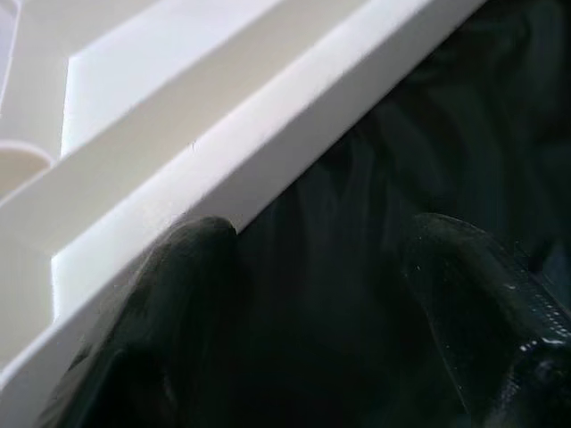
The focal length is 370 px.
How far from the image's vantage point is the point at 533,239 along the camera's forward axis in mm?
117

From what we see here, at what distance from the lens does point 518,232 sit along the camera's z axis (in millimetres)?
119

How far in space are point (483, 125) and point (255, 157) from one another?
0.094 metres

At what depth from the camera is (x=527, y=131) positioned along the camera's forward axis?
0.462ft

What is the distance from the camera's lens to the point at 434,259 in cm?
8.0

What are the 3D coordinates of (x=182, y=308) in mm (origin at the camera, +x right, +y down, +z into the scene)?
(-19, 17, 63)

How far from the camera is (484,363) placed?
6.3cm

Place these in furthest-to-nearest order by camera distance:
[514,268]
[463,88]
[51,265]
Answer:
1. [463,88]
2. [51,265]
3. [514,268]

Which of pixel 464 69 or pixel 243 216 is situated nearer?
pixel 243 216

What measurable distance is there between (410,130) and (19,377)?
145 mm

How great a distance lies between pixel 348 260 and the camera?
0.397 feet

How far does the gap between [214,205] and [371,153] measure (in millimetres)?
64

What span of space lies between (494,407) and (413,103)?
123 mm

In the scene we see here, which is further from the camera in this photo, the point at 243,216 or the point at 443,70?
the point at 443,70

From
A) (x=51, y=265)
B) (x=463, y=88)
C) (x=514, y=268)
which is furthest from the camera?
(x=463, y=88)

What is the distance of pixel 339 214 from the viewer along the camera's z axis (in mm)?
130

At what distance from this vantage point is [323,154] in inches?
5.66

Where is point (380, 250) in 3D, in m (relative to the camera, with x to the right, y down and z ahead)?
(0.030, 0.013, 0.122)

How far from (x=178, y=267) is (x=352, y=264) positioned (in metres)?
0.067

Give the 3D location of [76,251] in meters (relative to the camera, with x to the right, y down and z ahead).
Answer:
(-0.071, 0.013, 0.120)

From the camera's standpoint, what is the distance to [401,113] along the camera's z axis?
15.1cm

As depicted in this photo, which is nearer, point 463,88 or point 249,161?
point 249,161
